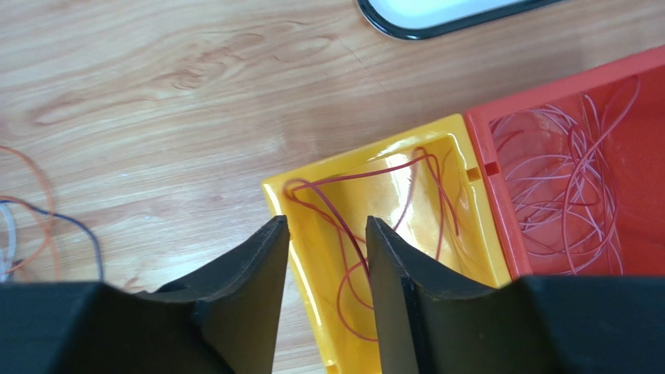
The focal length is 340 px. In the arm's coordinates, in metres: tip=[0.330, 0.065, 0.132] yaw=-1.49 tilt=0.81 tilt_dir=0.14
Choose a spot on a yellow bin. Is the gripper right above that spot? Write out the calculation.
Yellow bin: at (374, 152)
Going straight down, the gripper lands at: (337, 196)
Gap right in the image ≈ 0.024 m
Gap up in the image ≈ 0.032 m
Image right, in the arm's axes = (cos(yaw), sin(yaw)) = (cos(-1.49), sin(-1.49)) = (0.081, -0.997)
Image up, in the arm's axes = (-sin(yaw), cos(yaw)) = (0.997, 0.081)
Move = gap right * image right + gap up * image up = 0.024 * (0.081, -0.997) + 0.032 * (0.997, 0.081) = (0.034, -0.021) m
Target = tip + move = (0.330, 0.065) + (0.034, -0.021) = (0.364, 0.044) m
Distance to move = sqrt(0.034^2 + (-0.021)^2) = 0.040 m
Lined up (within 0.02 m)? 0.040 >= 0.02, so no
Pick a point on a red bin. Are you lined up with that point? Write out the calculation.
Red bin: at (636, 226)
Going straight down, the gripper lands at: (337, 196)
Gap right in the image ≈ 0.214 m
Gap up in the image ≈ -0.019 m
Image right, in the arm's axes = (cos(yaw), sin(yaw)) = (cos(-1.49), sin(-1.49)) = (0.081, -0.997)
Image up, in the arm's axes = (-sin(yaw), cos(yaw)) = (0.997, 0.081)
Move = gap right * image right + gap up * image up = 0.214 * (0.081, -0.997) + (-0.019) * (0.997, 0.081) = (-0.002, -0.215) m
Target = tip + move = (0.330, 0.065) + (-0.002, -0.215) = (0.328, -0.150) m
Distance to move = sqrt((-0.002)^2 + (-0.215)^2) = 0.215 m
Lined up (within 0.02 m)? 0.215 >= 0.02, so no
